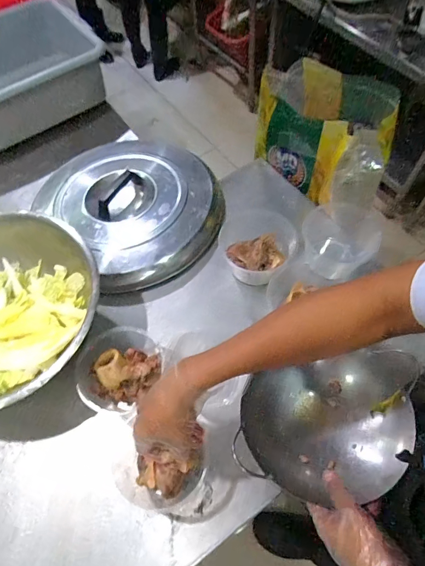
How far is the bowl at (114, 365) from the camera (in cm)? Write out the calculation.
Endpoints: (118, 327), (119, 413)
True size ≈ 15.1 cm
Size in the image = sqrt((119 - 118)^2 + (413 - 327)^2) = 86 px
Focal length ≈ 350 px
Depth = focal length * true size / size in the image = 350 * 15.1 / 86 = 61.5 cm
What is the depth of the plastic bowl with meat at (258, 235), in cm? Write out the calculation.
Endpoints: (219, 241), (298, 241)
True size ≈ 15.4 cm
Size in the image = 298 - 219 = 79 px
Depth = focal length * true size / size in the image = 350 * 15.4 / 79 = 68.2 cm
